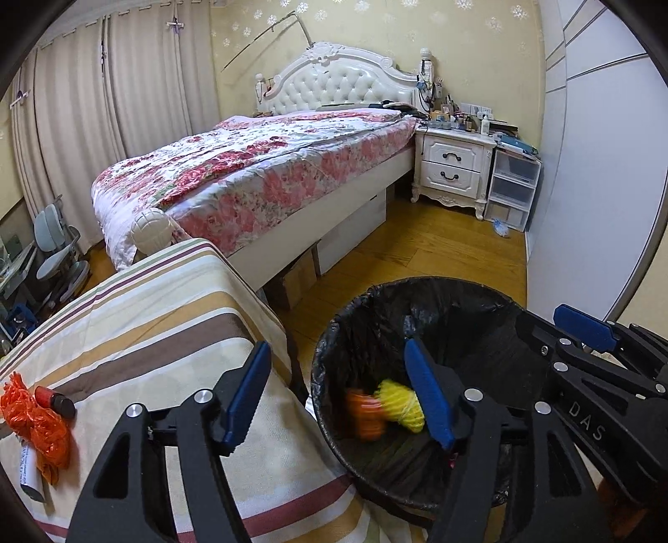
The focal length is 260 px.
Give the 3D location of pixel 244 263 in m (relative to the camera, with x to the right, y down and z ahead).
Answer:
(-0.272, -0.050, 0.708)

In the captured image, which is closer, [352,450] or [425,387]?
[425,387]

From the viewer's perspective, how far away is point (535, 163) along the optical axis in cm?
110.3

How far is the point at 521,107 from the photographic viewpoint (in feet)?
3.817

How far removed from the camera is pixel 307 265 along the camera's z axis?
105.3cm

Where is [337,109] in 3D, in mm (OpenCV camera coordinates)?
(-6, -1271, 1600)

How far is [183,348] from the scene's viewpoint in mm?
167

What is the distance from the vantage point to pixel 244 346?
0.175 m

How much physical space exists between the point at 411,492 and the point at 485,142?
167.1 centimetres

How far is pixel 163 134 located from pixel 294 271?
249.1 centimetres

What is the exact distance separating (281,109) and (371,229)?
1.840 metres

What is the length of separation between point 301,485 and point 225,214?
620 millimetres

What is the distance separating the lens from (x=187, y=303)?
0.679 ft

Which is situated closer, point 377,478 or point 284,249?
point 377,478

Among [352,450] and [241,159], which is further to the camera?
[241,159]

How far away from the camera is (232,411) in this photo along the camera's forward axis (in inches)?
2.76

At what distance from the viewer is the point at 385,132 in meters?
1.140

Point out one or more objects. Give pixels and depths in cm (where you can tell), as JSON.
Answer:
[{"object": "wooden floor", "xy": [439, 251], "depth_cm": 128.7}, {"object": "blurred orange bag", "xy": [365, 414], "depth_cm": 25.1}, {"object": "white tube", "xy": [29, 472]}, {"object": "small red-and-black cylinder", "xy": [54, 401]}, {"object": "trash bin", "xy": [334, 334], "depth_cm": 25.2}, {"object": "orange plastic wad", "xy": [38, 422]}]
